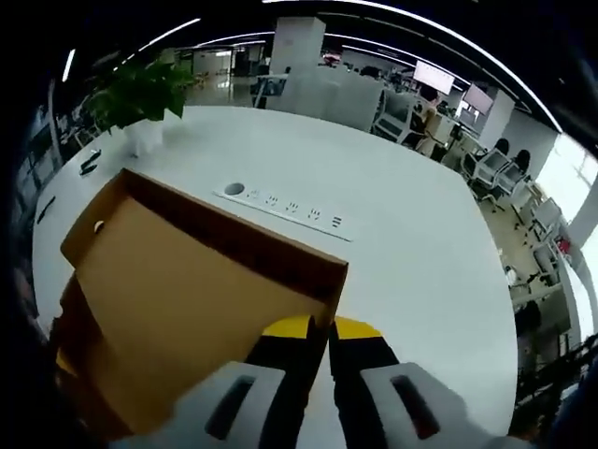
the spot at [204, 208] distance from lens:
12.5 cm.
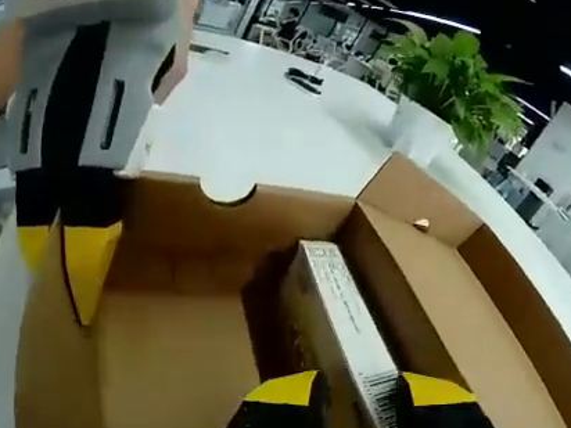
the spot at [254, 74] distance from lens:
73.3 cm.
